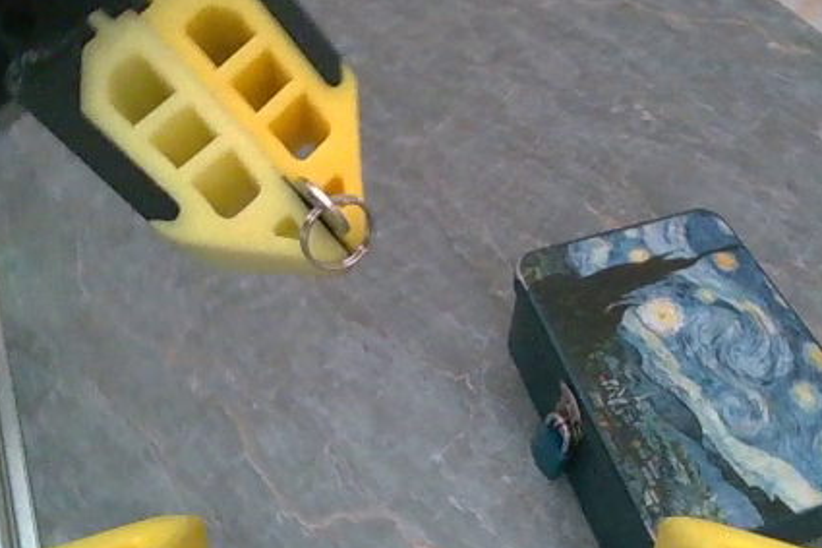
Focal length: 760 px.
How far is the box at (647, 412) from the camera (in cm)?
39.2
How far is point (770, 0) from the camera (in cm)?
71.2
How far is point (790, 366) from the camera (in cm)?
37.0
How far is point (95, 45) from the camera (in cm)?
13.6
